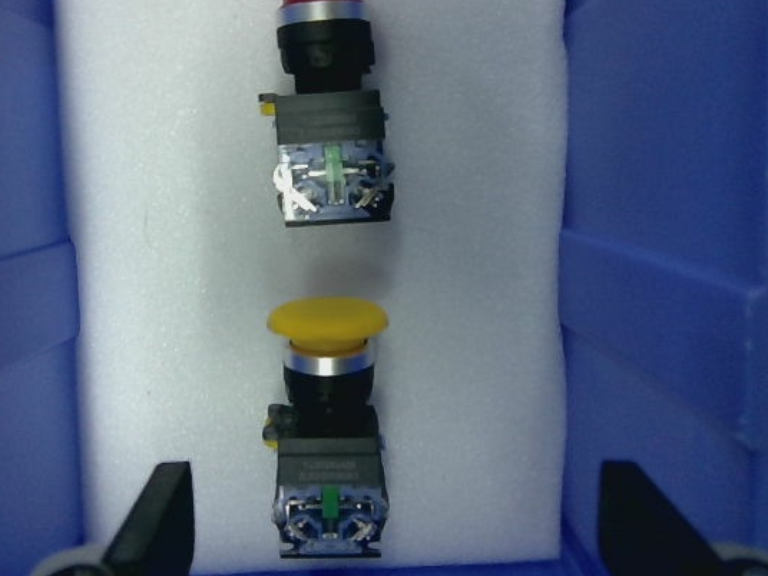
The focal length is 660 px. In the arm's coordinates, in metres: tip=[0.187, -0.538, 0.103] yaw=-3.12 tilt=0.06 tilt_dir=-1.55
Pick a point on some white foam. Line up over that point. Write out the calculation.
White foam: at (146, 176)
Going straight down, the gripper lands at: (387, 385)
Error right in the picture ≈ -0.081 m
Error up in the picture ≈ 0.076 m
Picture right, in the arm's axes = (cos(yaw), sin(yaw)) = (cos(-3.12), sin(-3.12)) = (-1.000, -0.022)
Picture up, in the arm's axes = (-sin(yaw), cos(yaw)) = (0.022, -1.000)
Move = error right × picture right + error up × picture up = -0.081 × (-1.000, -0.022) + 0.076 × (0.022, -1.000) = (0.083, -0.074) m
Target = tip + move = (0.187, -0.538) + (0.083, -0.074) = (0.270, -0.612) m
Distance to move = √(0.083² + (-0.074)²) = 0.111 m
Already lined up (within 0.02 m)? 0.111 ≥ 0.02, so no
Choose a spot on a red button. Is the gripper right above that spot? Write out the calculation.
Red button: at (320, 92)
Going straight down, the gripper lands at: (387, 385)
Error right in the picture ≈ -0.020 m
Error up in the picture ≈ 0.099 m
Picture right, in the arm's axes = (cos(yaw), sin(yaw)) = (cos(-3.12), sin(-3.12)) = (-1.000, -0.022)
Picture up, in the arm's axes = (-sin(yaw), cos(yaw)) = (0.022, -1.000)
Move = error right × picture right + error up × picture up = -0.020 × (-1.000, -0.022) + 0.099 × (0.022, -1.000) = (0.022, -0.099) m
Target = tip + move = (0.187, -0.538) + (0.022, -0.099) = (0.209, -0.637) m
Distance to move = √(0.022² + (-0.099)²) = 0.101 m
Lined up (within 0.02 m)? 0.101 ≥ 0.02, so no
